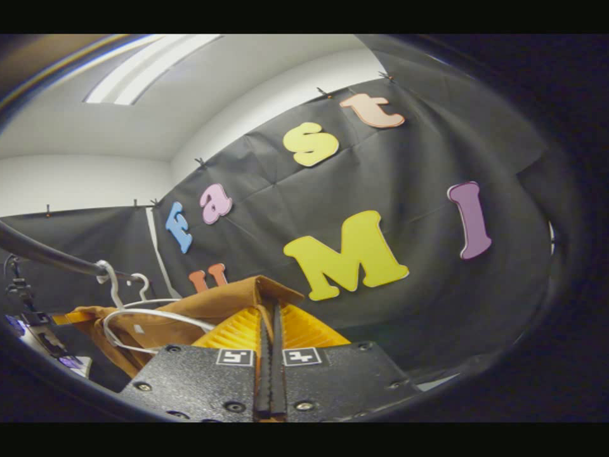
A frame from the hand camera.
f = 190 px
If you measured from the camera, how much farther would the spot at pixel (414,205) be than the spot at pixel (186,374) (millimetres)? Just the number. -> 464
If you measured from the camera, how much farther would the spot at pixel (249,271) be than the spot at pixel (392,198) (millimetres)? Just the number. -> 246
If you measured from the camera, how much farther would the spot at pixel (151,263) be than the spot at pixel (346,331) (millimetres)? Just the number. -> 269
